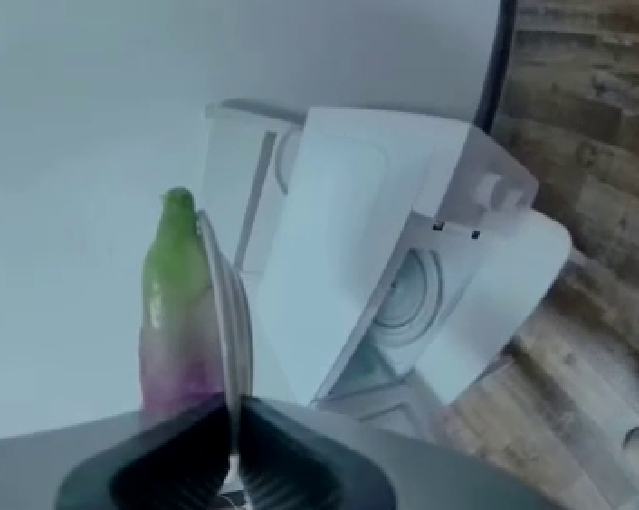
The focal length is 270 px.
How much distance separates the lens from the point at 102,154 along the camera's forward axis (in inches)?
14.10

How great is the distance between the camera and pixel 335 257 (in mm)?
383

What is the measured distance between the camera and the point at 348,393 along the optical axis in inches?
18.21

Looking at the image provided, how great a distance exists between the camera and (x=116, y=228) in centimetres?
43.1

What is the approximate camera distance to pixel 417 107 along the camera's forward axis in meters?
0.640

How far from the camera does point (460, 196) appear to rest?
0.893 ft

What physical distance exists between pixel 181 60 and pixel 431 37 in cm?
58.0

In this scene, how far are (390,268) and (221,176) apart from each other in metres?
0.338

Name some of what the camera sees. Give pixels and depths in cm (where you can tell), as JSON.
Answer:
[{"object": "eggplant", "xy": [176, 306], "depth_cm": 9.4}, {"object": "plate", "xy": [238, 319]}, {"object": "microwave", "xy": [353, 237], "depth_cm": 35.7}]

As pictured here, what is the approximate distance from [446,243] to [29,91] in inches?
27.00

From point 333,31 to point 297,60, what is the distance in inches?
4.00

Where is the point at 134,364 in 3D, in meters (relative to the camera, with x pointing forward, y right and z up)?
(0.608, -0.494, -0.314)

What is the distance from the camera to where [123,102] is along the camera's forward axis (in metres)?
0.340

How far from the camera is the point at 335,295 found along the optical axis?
38.0 centimetres

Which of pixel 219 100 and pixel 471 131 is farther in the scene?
pixel 219 100

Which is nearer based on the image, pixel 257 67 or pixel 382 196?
pixel 382 196

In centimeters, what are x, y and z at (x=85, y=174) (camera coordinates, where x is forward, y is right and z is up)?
(35.7, -40.4, 15.0)

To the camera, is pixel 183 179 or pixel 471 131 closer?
pixel 471 131
